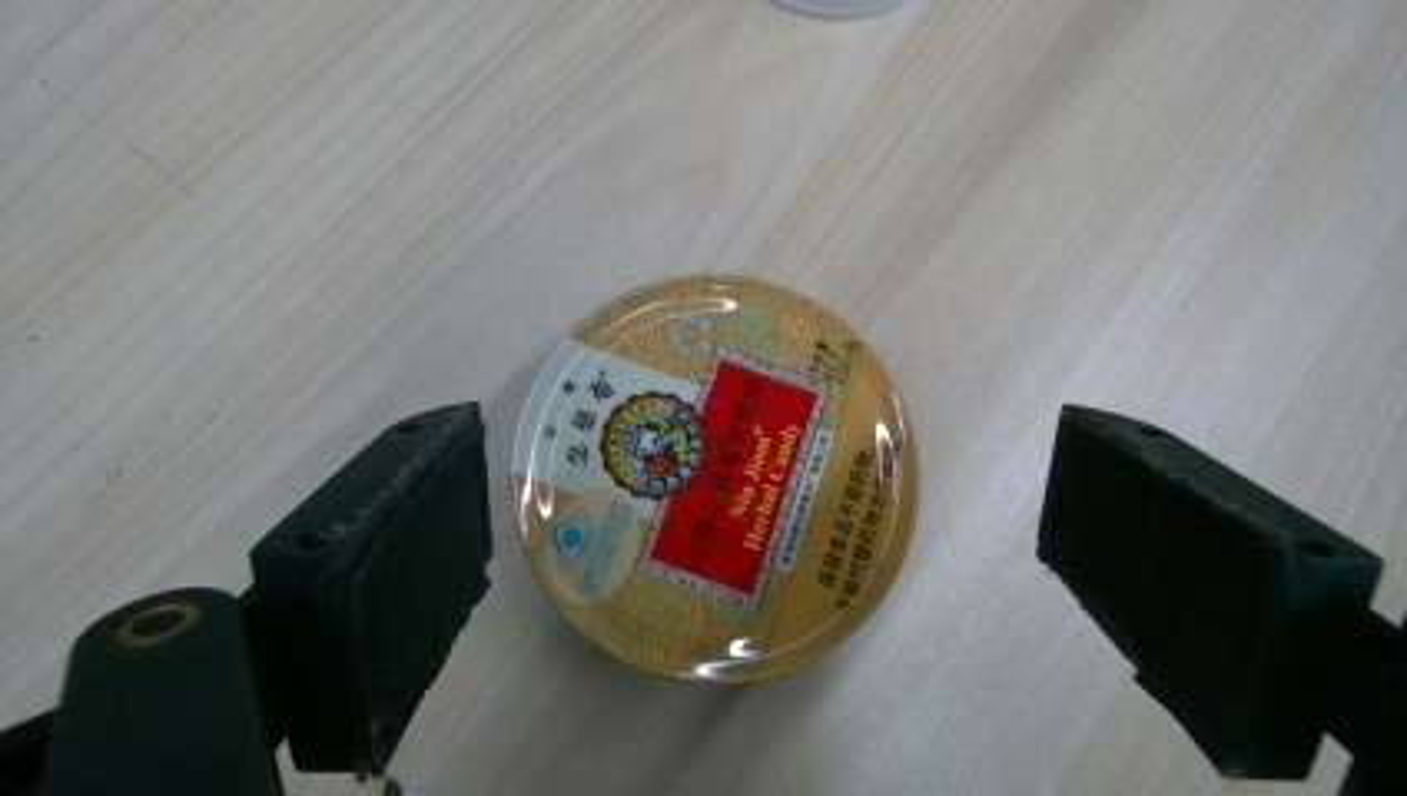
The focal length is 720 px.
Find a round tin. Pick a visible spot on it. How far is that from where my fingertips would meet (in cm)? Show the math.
Where the fingertips would meet: pixel (765, 446), depth ≈ 11.4 cm
Round tin: pixel (715, 459), depth ≈ 12.3 cm
Forward = object depth − fingertip depth = 12.3 − 11.4 = 0.9 cm
Right of the fingertips ≈ -0.8 cm
Down from the fingertips ≈ 0.3 cm
Total distance = √(forward² + right² + down²) = √(0.9² + (-0.8)² + 0.3²) = 1.2 cm
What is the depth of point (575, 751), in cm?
13.4
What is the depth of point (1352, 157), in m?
0.17
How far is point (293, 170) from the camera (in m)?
0.15
